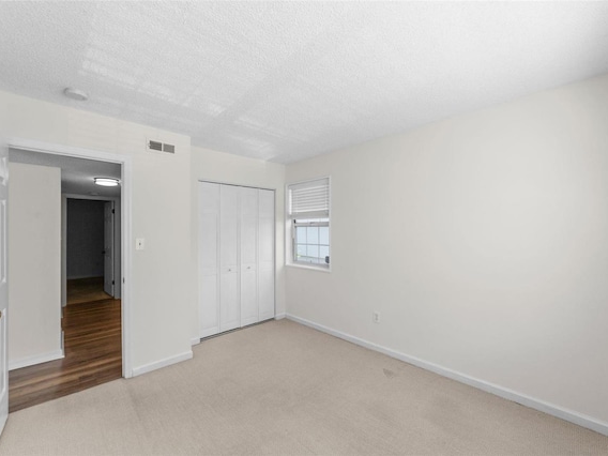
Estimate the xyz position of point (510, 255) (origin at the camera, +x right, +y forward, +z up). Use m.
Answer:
(1.75, 2.42, -0.23)

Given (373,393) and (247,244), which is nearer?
(373,393)

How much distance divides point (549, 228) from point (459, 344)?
1.30 meters

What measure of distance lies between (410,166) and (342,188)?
100 centimetres

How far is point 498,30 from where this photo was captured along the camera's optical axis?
1559mm

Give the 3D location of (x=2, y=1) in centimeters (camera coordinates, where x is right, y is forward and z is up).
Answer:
(-141, 144, 106)

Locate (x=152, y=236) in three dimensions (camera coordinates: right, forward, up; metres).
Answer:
(-1.55, 3.09, -0.08)

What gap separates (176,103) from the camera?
2.52 m

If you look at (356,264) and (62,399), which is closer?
(62,399)

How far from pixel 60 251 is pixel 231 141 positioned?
240cm

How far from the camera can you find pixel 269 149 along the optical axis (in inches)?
151

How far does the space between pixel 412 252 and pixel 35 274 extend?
4173 millimetres

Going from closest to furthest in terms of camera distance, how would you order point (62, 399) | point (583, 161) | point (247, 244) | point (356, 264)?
1. point (583, 161)
2. point (62, 399)
3. point (356, 264)
4. point (247, 244)

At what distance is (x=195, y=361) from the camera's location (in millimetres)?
3237

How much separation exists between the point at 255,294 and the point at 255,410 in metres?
2.20

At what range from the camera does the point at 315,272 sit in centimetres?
426

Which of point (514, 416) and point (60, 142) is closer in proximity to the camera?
point (514, 416)

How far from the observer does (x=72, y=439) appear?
2.05 meters

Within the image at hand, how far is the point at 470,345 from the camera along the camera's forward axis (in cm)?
267

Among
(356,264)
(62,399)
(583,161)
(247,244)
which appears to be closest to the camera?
(583,161)

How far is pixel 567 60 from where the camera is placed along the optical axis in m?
1.82

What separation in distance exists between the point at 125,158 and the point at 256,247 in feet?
6.89

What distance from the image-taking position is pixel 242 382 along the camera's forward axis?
9.06 feet
